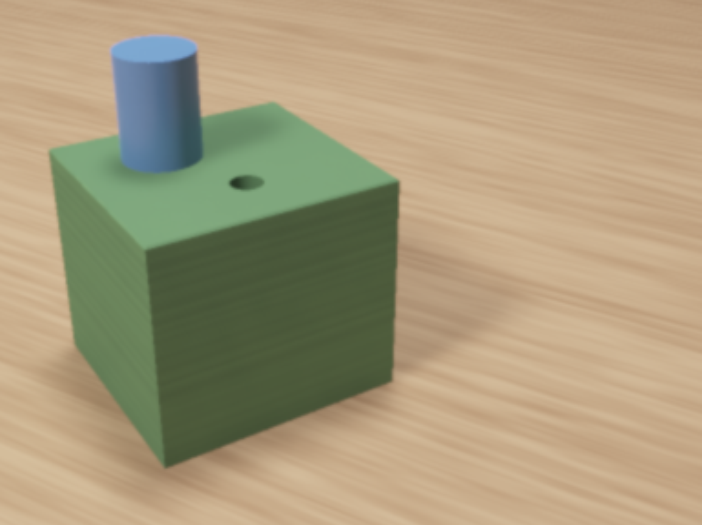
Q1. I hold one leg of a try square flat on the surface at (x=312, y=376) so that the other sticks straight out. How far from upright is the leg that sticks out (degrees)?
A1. 90°

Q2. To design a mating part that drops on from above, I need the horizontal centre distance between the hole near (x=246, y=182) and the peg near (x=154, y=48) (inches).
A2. 1 inch

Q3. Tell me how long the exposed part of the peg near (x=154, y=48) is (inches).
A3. 1 inch

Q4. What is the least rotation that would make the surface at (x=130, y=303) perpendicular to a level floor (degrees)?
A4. 0°

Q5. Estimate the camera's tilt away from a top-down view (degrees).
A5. 60°

